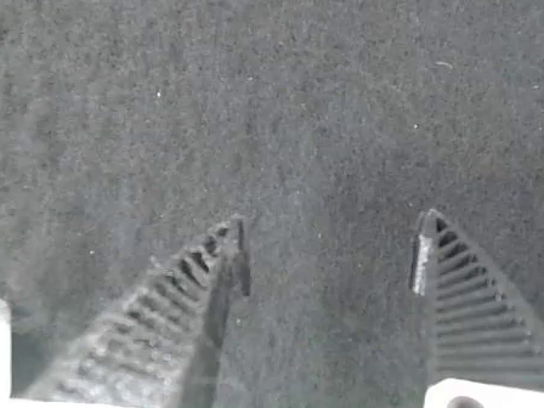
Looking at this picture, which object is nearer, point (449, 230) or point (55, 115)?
point (449, 230)

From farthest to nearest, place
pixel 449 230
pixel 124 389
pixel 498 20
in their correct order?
1. pixel 498 20
2. pixel 449 230
3. pixel 124 389

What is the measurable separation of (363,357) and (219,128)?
0.074 meters

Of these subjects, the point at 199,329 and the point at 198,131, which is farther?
the point at 198,131

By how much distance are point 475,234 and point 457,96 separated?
0.125 ft

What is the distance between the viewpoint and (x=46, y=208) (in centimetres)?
16.3

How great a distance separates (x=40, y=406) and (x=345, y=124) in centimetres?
10.2

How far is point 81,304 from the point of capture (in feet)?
0.529

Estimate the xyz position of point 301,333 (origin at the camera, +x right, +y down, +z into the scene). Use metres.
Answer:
(0.008, 0.035, 0.153)

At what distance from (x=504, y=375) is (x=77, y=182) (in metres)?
0.124

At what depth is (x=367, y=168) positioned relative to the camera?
0.151m

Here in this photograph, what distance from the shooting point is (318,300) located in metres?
0.152

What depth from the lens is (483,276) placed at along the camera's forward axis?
0.105 metres

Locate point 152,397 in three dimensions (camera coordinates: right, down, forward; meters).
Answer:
(-0.017, 0.028, 0.083)

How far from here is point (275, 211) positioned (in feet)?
0.506

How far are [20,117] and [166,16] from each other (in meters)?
0.052

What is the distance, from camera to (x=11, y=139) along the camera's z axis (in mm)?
165

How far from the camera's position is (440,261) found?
0.111 metres

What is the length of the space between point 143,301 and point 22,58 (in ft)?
0.331

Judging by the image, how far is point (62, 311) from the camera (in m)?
0.162

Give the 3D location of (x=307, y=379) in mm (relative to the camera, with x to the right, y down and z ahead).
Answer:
(10, 47, 153)

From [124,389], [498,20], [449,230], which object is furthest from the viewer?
[498,20]

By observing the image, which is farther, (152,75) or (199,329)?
(152,75)
